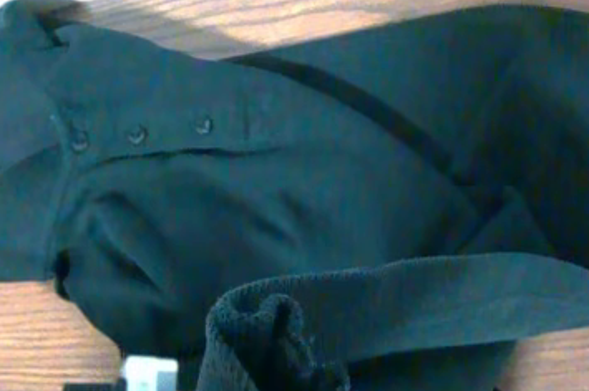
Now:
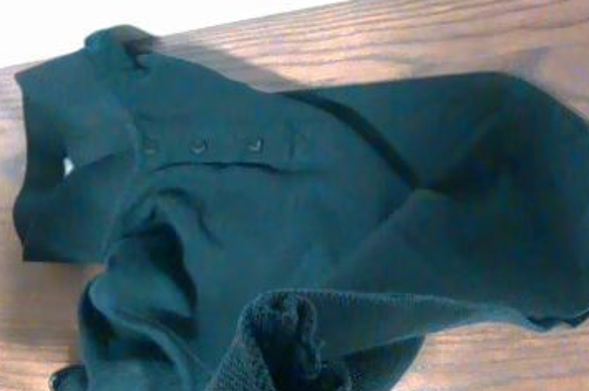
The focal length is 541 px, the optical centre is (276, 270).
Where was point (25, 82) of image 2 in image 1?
out of view
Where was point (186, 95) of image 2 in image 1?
[116, 73]
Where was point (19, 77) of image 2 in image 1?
out of view
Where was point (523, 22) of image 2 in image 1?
out of view
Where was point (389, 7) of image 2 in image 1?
out of view
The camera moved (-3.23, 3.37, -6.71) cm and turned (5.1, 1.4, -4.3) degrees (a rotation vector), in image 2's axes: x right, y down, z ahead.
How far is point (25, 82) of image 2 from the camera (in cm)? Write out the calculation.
Match in image 1: out of view, so can't triangulate
Depth ≈ 43.9 cm
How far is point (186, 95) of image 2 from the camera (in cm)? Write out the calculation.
Match in image 1: (116, 73)
Lens distortion: small
With the camera's turn undone = (116, 73) rotated by (-5.1, -1.4, 4.3) degrees = (120, 113)
Parallax in x = 120 - 186 = -66 px
Pixels from centre = 120 - 276 = -156 px
Depth = (focal length * move right - pixels from centre * move ahead) / parallax = (541 * (-3.23) - (-156) * (-6.71)) / (-66) = (-1747.43 - 1046.76) / (-66) = -2794.19 / (-66) = 42.3 cm
